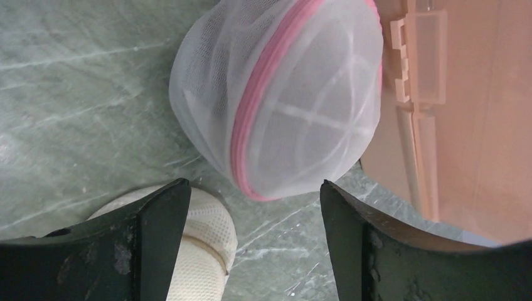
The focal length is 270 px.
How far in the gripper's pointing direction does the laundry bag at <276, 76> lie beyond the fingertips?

Looks like 0.027 m.

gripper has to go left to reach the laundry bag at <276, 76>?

nope

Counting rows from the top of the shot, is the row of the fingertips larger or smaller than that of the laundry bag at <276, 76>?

The row number is larger for the fingertips.

